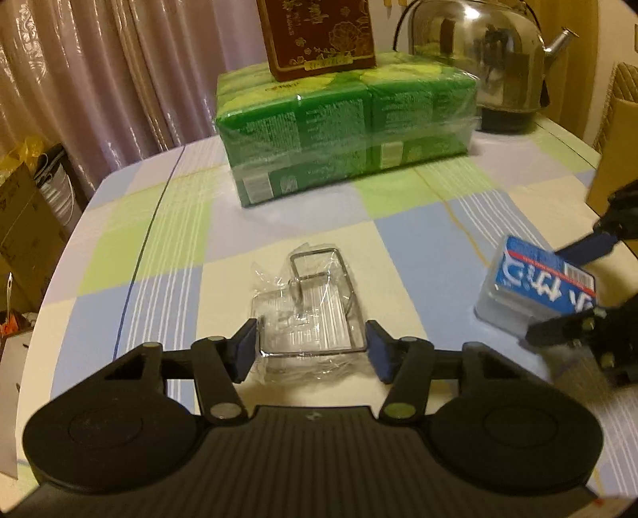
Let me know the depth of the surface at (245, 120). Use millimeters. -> 214 mm
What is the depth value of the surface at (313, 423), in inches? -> 2.3 in
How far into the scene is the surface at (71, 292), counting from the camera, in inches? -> 8.9 in
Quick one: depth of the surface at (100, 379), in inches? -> 2.4 in
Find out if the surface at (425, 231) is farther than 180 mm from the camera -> Yep
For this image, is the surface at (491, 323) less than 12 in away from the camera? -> Yep
